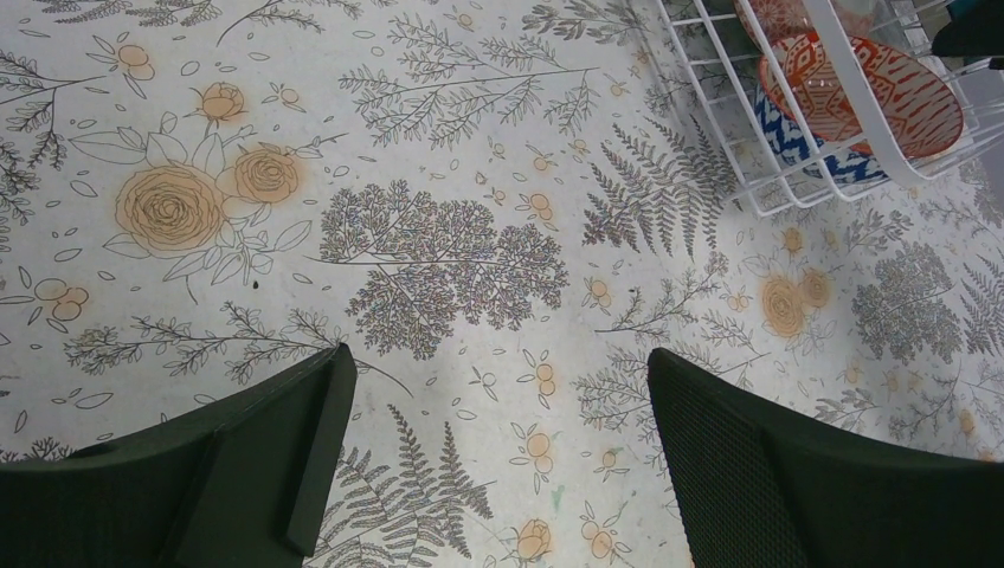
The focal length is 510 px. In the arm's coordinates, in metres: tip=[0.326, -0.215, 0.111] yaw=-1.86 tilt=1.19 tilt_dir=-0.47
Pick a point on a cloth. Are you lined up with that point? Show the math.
Cloth: pixel (500, 353)
Going straight down, the gripper lands at: (410, 384)
Error right in the image ≈ 0.046 m
Error up in the image ≈ 0.018 m
Image right, in the arm's axes = (cos(yaw), sin(yaw)) = (cos(-1.86), sin(-1.86)) = (-0.285, -0.958)
Image up, in the arm's axes = (-sin(yaw), cos(yaw)) = (0.958, -0.285)
Move = error right * image right + error up * image up = 0.046 * (-0.285, -0.958) + 0.018 * (0.958, -0.285) = (0.004, -0.049) m
Target = tip + move = (0.326, -0.215) + (0.004, -0.049) = (0.330, -0.264) m
Distance to move = sqrt(0.004^2 + (-0.049)^2) = 0.049 m
Lined up (within 0.02 m)? 0.049 >= 0.02, so no
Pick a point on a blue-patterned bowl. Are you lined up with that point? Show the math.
Blue-patterned bowl: pixel (796, 140)
Going straight down, the gripper lands at: (410, 384)
Error right in the image ≈ 0.213 m
Error up in the image ≈ 0.150 m
Image right, in the arm's axes = (cos(yaw), sin(yaw)) = (cos(-1.86), sin(-1.86)) = (-0.285, -0.958)
Image up, in the arm's axes = (-sin(yaw), cos(yaw)) = (0.958, -0.285)
Move = error right * image right + error up * image up = 0.213 * (-0.285, -0.958) + 0.150 * (0.958, -0.285) = (0.083, -0.247) m
Target = tip + move = (0.326, -0.215) + (0.083, -0.247) = (0.409, -0.462) m
Distance to move = sqrt(0.083^2 + (-0.247)^2) = 0.261 m
Lined up (within 0.02 m)? 0.261 >= 0.02, so no
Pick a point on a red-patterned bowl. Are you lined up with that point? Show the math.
Red-patterned bowl: pixel (908, 98)
Going straight down, the gripper lands at: (410, 384)
Error right in the image ≈ 0.281 m
Error up in the image ≈ 0.180 m
Image right, in the arm's axes = (cos(yaw), sin(yaw)) = (cos(-1.86), sin(-1.86)) = (-0.285, -0.958)
Image up, in the arm's axes = (-sin(yaw), cos(yaw)) = (0.958, -0.285)
Move = error right * image right + error up * image up = 0.281 * (-0.285, -0.958) + 0.180 * (0.958, -0.285) = (0.092, -0.320) m
Target = tip + move = (0.326, -0.215) + (0.092, -0.320) = (0.418, -0.535) m
Distance to move = sqrt(0.092^2 + (-0.320)^2) = 0.333 m
Lined up (within 0.02 m)? 0.333 >= 0.02, so no
